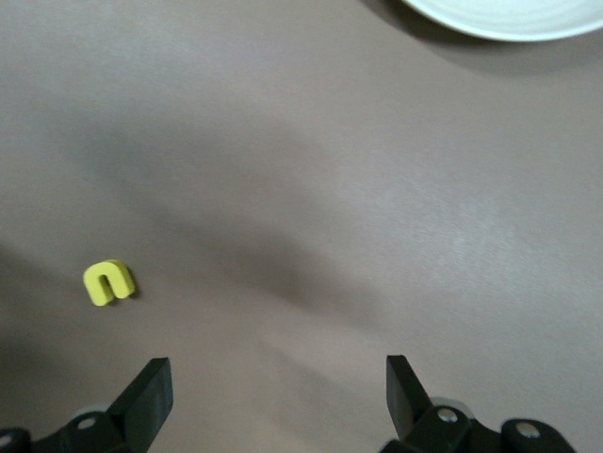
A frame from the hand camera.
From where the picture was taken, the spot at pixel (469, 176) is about 8.1 inches away.
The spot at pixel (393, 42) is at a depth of 7.8 inches.
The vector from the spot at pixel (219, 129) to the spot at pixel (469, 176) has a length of 5.7 inches.
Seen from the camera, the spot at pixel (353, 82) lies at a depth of 7.9 inches.
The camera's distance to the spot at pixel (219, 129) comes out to 8.1 inches.
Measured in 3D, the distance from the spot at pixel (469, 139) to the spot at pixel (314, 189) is 3.6 inches.
